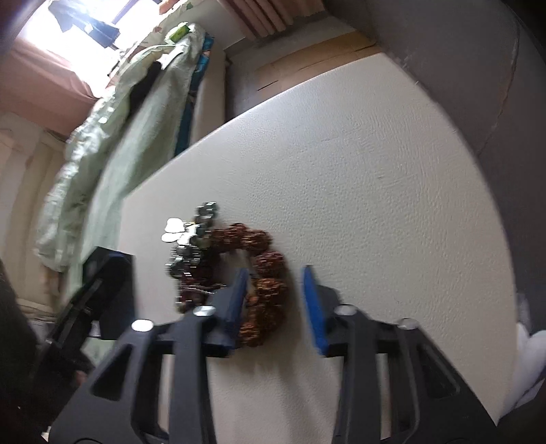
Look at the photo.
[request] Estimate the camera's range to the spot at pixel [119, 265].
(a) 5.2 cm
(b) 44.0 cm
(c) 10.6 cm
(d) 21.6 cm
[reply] d
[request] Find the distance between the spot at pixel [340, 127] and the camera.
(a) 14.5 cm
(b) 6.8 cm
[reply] a
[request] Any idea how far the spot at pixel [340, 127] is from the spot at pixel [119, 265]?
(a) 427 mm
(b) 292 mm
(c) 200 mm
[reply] b
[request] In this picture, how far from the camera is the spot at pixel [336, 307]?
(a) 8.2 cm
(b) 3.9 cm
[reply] a
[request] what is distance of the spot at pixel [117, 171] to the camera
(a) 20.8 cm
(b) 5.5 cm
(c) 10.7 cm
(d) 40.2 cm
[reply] d
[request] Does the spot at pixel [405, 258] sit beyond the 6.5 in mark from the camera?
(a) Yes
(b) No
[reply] b
